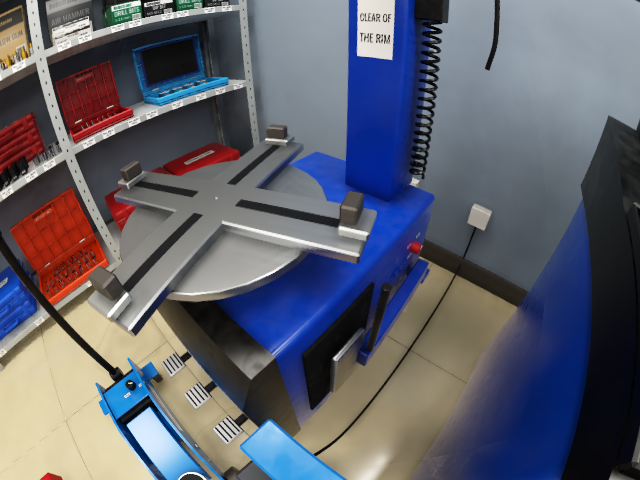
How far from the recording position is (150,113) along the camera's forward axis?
1.051 m

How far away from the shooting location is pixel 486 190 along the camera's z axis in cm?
96.9

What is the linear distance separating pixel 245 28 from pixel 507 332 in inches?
67.14

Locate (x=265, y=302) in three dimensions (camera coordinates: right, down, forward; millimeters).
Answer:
(-94, 108, 487)

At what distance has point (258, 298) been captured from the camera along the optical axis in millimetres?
493

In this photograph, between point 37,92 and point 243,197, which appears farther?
point 37,92

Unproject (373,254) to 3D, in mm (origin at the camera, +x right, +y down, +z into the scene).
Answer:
(107, 29, 573)

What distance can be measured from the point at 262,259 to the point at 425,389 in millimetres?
803

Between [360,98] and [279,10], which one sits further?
[279,10]

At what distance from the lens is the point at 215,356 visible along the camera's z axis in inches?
16.42

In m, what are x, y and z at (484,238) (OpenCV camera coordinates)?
(0.685, -0.006, 1.075)

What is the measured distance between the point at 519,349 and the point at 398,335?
57.3cm

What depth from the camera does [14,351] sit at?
32.53 inches

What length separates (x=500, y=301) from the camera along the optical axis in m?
1.121

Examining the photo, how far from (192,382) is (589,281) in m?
1.134

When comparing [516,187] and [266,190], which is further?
[516,187]

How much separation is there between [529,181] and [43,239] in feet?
7.341

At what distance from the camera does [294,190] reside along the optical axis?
54.1cm

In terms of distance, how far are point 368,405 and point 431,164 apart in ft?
3.031

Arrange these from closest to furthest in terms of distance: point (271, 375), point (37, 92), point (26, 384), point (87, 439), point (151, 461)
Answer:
point (271, 375) < point (151, 461) < point (87, 439) < point (26, 384) < point (37, 92)

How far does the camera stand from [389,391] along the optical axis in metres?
0.869

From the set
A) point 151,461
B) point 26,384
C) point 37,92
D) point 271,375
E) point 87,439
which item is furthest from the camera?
point 37,92

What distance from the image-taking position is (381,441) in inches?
29.06
